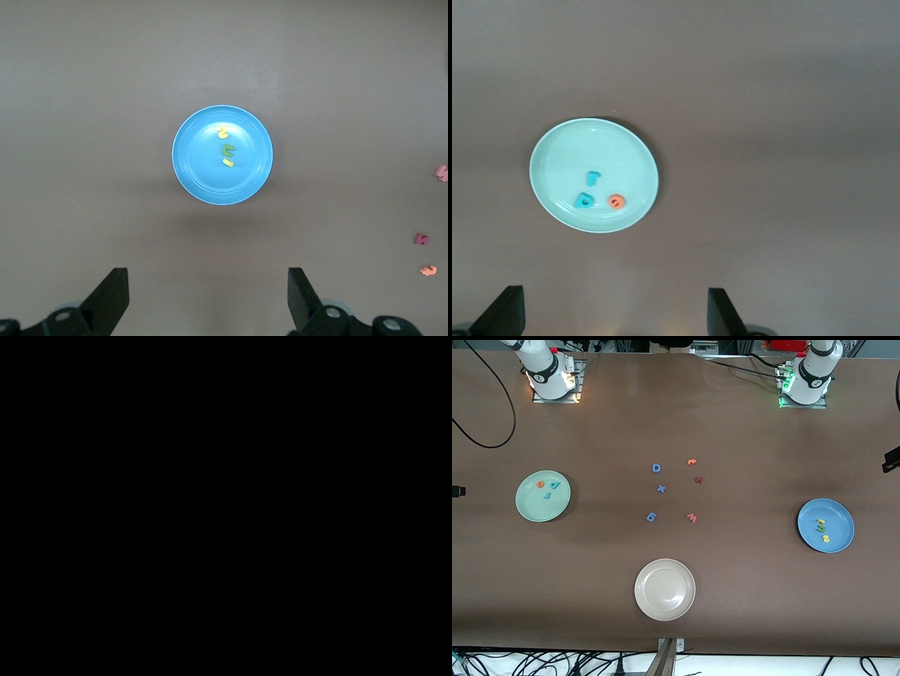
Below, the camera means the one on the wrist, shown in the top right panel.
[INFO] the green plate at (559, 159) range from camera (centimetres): 49.2
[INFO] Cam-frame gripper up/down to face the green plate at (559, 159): up
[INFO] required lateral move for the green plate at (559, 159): left
